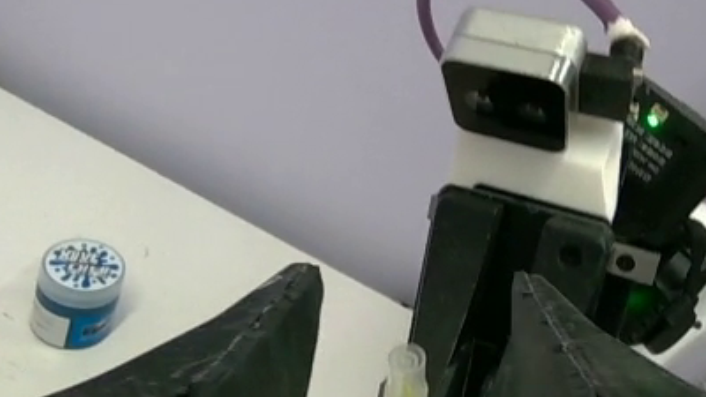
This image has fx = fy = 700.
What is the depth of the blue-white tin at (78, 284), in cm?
58.4
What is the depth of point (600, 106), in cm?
22.1
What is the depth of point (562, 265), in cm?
22.2
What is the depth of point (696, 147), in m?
0.279
